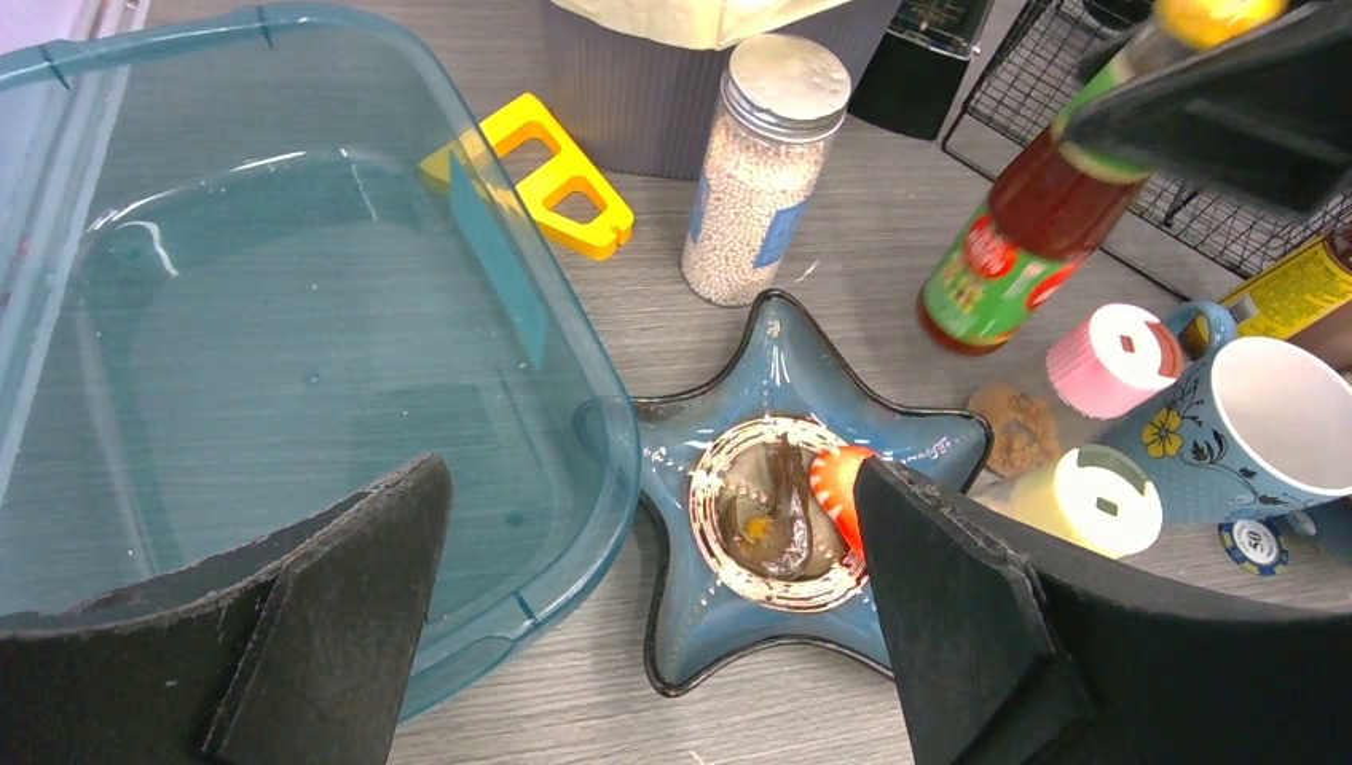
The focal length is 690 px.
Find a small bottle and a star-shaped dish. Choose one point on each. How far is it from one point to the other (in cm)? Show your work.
Small bottle: at (786, 78), depth ≈ 30.5 cm
Star-shaped dish: at (786, 391), depth ≈ 38.3 cm
Gap across the image ≈ 14.0 cm
Depth gap = 38.3 - 30.5 = 7.8 cm
Straight-line distance = √(gap across the image² + depth gap²) = √(14.0² + 7.8²) = 16.0 cm
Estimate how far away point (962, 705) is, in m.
0.098
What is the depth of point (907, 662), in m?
0.119
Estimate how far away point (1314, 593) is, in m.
0.394
